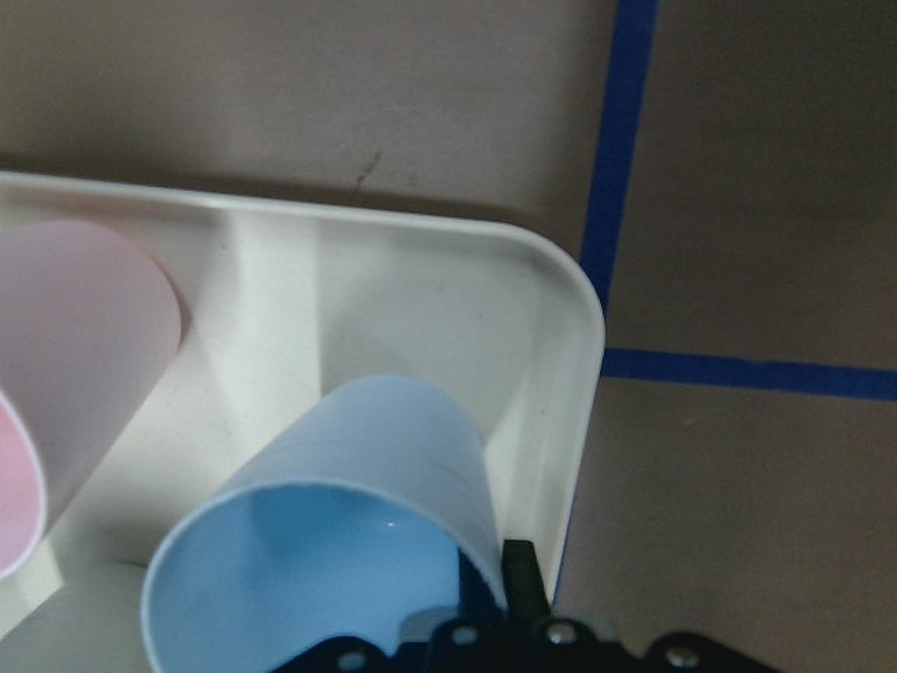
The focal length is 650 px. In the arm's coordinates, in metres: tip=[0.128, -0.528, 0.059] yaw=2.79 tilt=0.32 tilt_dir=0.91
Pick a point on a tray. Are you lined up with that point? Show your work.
Tray: pixel (306, 297)
Spot straight below the gripper: (506, 443)
Error right in the picture ~ -0.063 m
Error up in the picture ~ 0.049 m
Picture right, in the arm's axes = (cos(yaw), sin(yaw)) = (cos(2.79), sin(2.79)) = (-0.939, 0.344)
Picture up, in the arm's axes = (-sin(yaw), cos(yaw)) = (-0.344, -0.939)
Move = error right * picture right + error up * picture up = -0.063 * (-0.939, 0.344) + 0.049 * (-0.344, -0.939) = (0.042, -0.068) m
Target = tip + move = (0.128, -0.528) + (0.042, -0.068) = (0.170, -0.596) m
Length of the move = sqrt(0.042**2 + (-0.068)**2) = 0.080 m
Lined up (within 0.02 m)? 0.080 >= 0.02, so no
